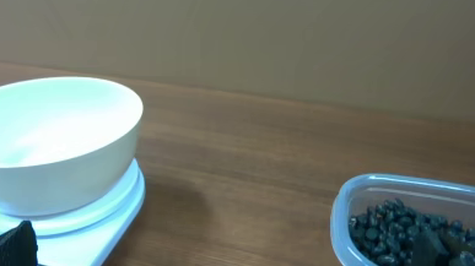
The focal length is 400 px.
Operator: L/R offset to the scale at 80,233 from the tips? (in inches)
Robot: 4.9 to the left
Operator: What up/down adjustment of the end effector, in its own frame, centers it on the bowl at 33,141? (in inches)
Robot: 5.2 down
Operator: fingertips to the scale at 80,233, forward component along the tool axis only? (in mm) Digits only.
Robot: 178
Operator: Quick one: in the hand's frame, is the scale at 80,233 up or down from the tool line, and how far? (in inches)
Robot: 6.3 down
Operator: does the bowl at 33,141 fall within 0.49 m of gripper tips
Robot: Yes
